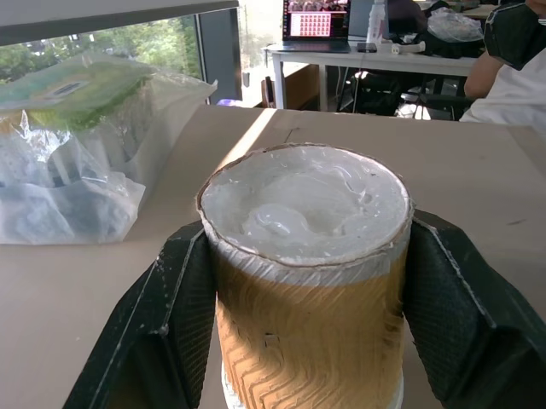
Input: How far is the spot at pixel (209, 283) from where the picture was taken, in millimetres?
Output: 85 mm
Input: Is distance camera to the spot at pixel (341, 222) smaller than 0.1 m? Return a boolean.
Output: true
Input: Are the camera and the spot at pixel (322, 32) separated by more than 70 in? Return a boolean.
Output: false
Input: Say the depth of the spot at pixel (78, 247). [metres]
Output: 0.337 m
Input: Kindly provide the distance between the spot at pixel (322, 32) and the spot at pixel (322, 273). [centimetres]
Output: 155.8 cm
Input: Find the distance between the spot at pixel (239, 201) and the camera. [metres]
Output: 0.093 m
